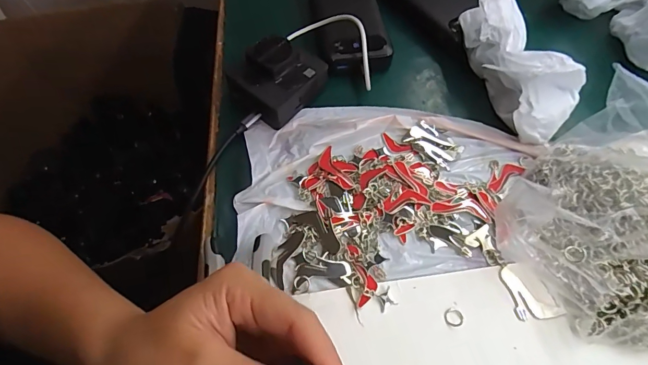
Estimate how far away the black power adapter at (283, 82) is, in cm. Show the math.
Edge pixels: (317, 56), (263, 120)
True span ≈ 8.3 cm
Apparent span = √((317 − 263)² + (120 − 56)²) = 84 px
Focal length ≈ 390 px
Distance from the camera = focal length × true span / apparent span = 390 × 8.3 / 84 = 38.5 cm
